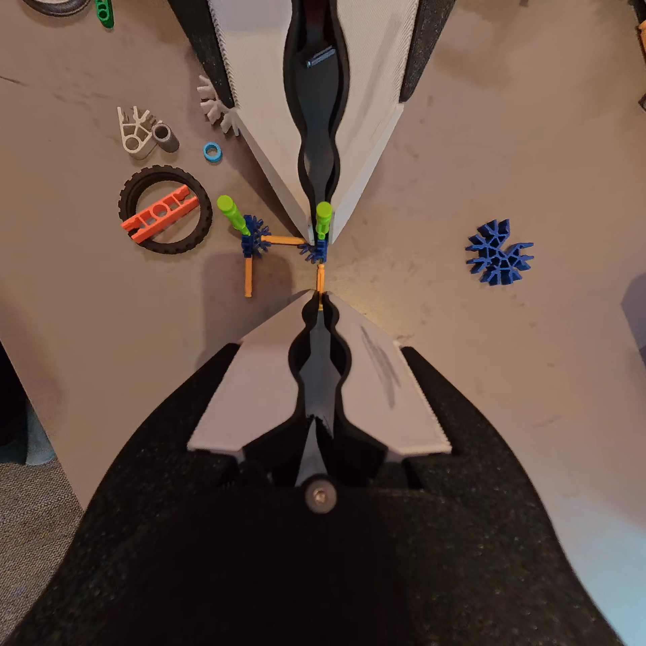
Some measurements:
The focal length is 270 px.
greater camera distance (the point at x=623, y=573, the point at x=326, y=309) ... The point at x=623, y=573
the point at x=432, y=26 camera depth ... 3 inches
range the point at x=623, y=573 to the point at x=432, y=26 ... 12 inches
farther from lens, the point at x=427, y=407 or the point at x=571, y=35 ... The point at x=571, y=35
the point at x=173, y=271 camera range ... 6 inches
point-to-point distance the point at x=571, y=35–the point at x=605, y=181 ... 3 inches
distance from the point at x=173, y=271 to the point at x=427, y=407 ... 6 inches
